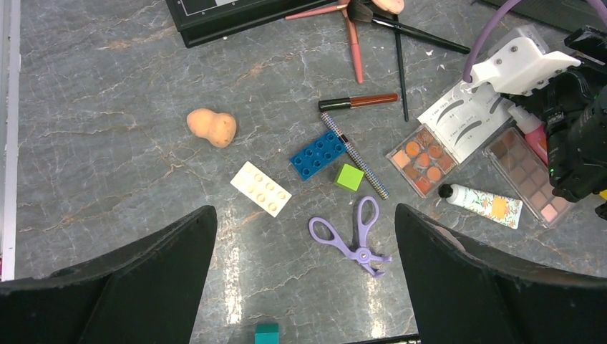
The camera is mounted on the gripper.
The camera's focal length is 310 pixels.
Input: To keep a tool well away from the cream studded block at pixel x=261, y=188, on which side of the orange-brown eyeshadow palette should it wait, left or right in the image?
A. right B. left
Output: A. right
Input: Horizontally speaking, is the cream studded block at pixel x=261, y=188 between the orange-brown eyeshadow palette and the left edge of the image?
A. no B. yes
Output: B. yes
